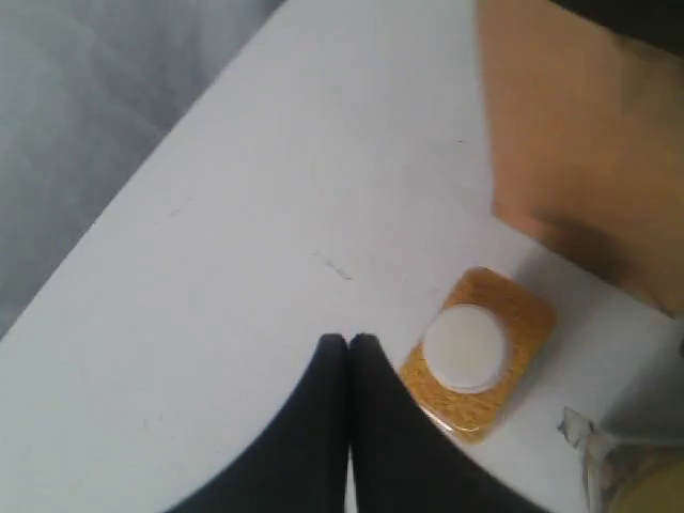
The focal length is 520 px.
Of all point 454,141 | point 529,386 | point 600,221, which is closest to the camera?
point 600,221

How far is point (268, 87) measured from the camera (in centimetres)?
54.4

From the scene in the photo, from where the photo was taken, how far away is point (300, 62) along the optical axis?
1.769ft

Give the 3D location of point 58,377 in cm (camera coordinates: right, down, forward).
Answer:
(-28.0, 14.4, 52.6)

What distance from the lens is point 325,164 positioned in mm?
489

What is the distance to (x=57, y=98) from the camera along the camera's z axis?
520 mm

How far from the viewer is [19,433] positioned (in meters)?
0.52

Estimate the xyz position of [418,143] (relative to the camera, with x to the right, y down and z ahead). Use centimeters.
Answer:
(6.8, -7.8, 46.2)

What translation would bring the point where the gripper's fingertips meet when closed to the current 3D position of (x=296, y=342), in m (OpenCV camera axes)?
(-0.039, 0.061, 0.325)

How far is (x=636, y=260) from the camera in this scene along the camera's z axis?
28.7cm

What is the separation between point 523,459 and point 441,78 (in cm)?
31.6

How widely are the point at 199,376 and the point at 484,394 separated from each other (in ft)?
0.96

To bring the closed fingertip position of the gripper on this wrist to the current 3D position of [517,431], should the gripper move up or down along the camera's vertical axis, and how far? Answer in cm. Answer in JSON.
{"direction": "down", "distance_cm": 10.5}

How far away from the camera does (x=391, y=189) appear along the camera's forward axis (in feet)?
1.50

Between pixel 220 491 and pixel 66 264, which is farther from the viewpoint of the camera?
pixel 66 264

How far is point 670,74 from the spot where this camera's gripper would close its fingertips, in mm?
123

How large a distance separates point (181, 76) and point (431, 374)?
0.48 metres

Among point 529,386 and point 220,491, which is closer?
point 220,491

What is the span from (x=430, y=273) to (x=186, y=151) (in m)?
0.29

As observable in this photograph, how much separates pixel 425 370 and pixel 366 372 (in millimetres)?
178

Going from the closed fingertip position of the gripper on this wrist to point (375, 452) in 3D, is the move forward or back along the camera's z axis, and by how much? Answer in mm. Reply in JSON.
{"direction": "back", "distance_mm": 47}

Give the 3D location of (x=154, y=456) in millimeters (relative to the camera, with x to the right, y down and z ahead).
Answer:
(-162, 196, 463)

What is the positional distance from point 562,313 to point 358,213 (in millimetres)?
181

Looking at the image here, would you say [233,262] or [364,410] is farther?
[233,262]

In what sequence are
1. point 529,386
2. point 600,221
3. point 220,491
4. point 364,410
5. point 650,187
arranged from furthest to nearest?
point 529,386
point 600,221
point 650,187
point 364,410
point 220,491

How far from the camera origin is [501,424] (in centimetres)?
37.0

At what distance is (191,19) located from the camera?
0.58m
